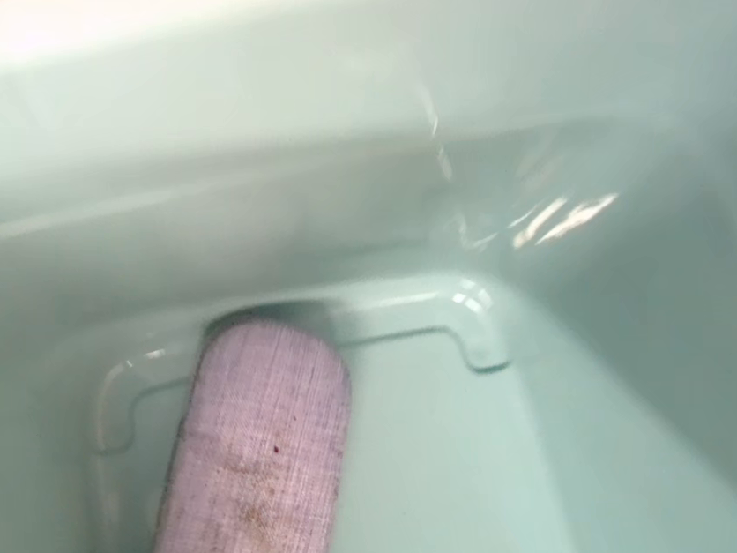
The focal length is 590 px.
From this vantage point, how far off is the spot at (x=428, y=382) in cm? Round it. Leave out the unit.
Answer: 26
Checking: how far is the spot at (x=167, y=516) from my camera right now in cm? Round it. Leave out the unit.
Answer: 20
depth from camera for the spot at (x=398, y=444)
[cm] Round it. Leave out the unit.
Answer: 25
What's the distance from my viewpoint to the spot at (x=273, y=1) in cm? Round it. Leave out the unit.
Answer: 10
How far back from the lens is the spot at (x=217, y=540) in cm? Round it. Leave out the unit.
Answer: 19
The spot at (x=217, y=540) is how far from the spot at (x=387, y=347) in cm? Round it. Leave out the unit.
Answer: 10
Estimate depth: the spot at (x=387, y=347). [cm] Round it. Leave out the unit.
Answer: 26
